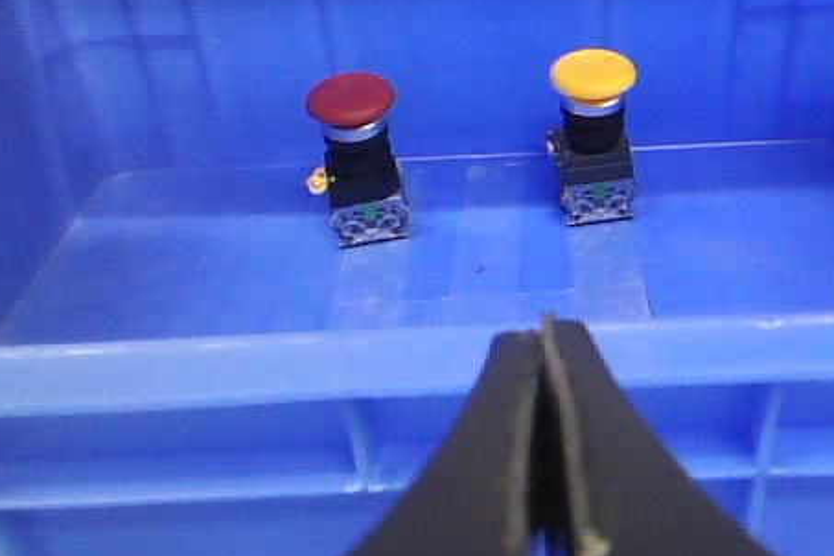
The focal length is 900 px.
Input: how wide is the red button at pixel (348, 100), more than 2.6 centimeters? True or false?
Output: True
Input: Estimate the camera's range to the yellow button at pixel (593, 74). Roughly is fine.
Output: The yellow button at pixel (593, 74) sits about 39 centimeters away.
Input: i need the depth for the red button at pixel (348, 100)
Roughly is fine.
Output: That's 38 centimeters.
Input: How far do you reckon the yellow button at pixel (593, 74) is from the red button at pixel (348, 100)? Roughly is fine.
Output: Around 10 centimeters, point to point.
